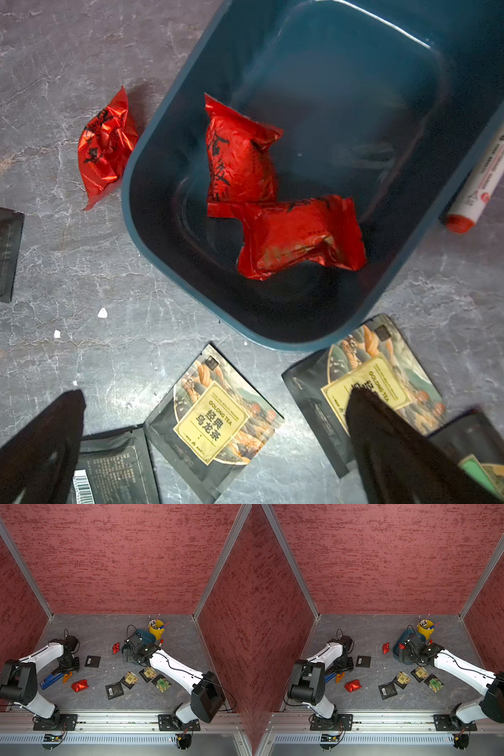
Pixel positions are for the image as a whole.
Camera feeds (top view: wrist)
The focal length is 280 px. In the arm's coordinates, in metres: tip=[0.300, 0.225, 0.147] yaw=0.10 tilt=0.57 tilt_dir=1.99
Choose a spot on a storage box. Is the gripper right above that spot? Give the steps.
Storage box: pixel (146, 175)
Where the gripper would land: (246, 326)
Gap right in the picture ≈ -0.063 m
Gap up in the picture ≈ 0.102 m
Picture right, in the arm's axes = (cos(yaw), sin(yaw)) = (cos(0.10), sin(0.10)) = (0.995, 0.100)
Picture up, in the arm's axes = (-sin(yaw), cos(yaw)) = (-0.100, 0.995)
Move = gap right * picture right + gap up * picture up = -0.063 * (0.995, 0.100) + 0.102 * (-0.100, 0.995) = (-0.073, 0.095) m
Goal = tip + move = (0.300, 0.225) + (-0.073, 0.095) = (0.227, 0.320) m
Length of the move = sqrt((-0.073)^2 + 0.095^2) = 0.120 m
Lined up (within 0.02 m)? 0.120 >= 0.02, so no
